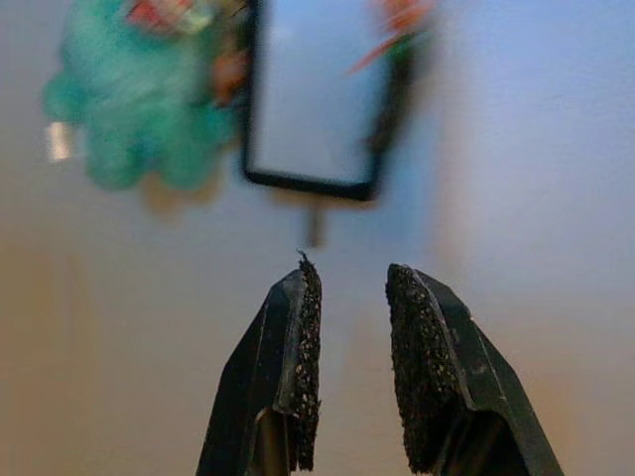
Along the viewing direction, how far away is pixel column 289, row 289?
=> Approx. 9.2 centimeters
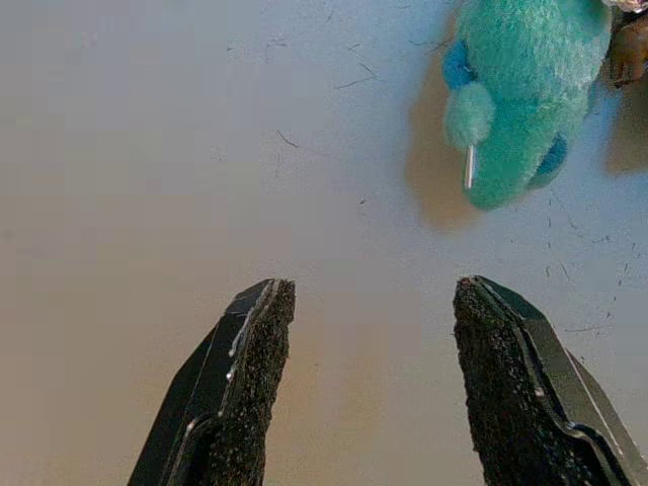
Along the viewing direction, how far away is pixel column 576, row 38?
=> Approx. 12.4 centimeters
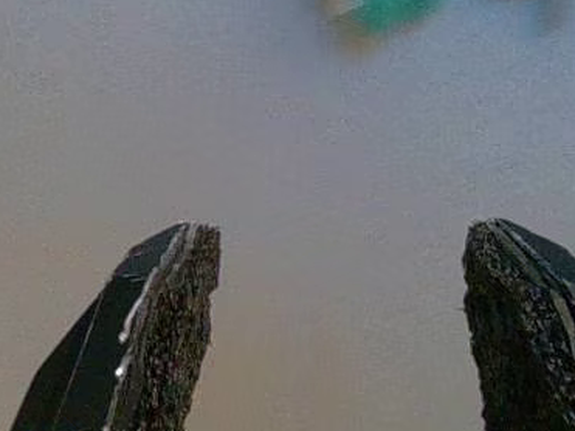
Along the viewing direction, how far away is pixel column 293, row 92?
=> Approx. 36.0 centimeters
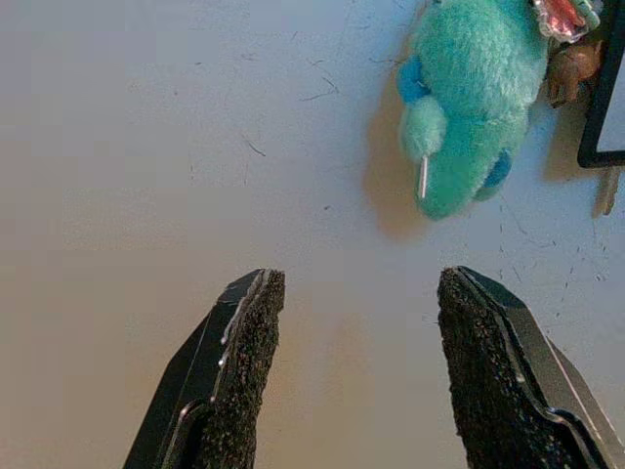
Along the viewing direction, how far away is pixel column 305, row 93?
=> Approx. 17.3 centimeters
